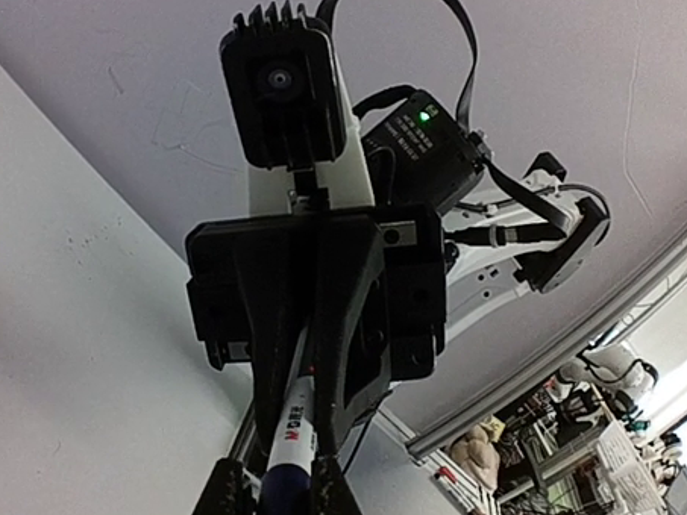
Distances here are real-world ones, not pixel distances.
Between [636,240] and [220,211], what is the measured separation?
0.615 metres

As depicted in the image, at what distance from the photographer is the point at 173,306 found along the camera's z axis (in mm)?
634

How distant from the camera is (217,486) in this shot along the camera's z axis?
82 millimetres

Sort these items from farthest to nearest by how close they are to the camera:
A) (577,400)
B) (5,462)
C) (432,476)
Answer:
(577,400)
(432,476)
(5,462)

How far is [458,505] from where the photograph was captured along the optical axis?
83.1 centimetres

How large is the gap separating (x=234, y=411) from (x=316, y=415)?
0.508 m

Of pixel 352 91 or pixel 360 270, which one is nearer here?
pixel 360 270

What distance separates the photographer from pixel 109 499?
382 millimetres

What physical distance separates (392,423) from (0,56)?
35.30 inches

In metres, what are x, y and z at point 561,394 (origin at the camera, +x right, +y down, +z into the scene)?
(1.075, 0.678, 2.335)

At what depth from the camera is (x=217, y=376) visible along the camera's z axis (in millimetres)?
614

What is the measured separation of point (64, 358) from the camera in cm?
44.1

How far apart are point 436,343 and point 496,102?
52.1 centimetres

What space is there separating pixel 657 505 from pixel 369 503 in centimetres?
147.2

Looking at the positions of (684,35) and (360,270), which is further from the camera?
(684,35)

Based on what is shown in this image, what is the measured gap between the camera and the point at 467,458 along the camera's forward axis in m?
1.385

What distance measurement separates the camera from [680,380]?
3.594 metres

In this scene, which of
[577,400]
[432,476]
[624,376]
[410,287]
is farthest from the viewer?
[577,400]

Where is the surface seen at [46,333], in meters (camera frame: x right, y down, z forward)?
(-0.286, 0.080, 0.441)

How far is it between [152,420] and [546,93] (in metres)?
0.619

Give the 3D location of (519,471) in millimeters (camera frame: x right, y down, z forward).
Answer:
(650, 780, 1710)

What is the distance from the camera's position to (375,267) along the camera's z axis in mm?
173

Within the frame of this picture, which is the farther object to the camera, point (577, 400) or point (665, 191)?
point (577, 400)
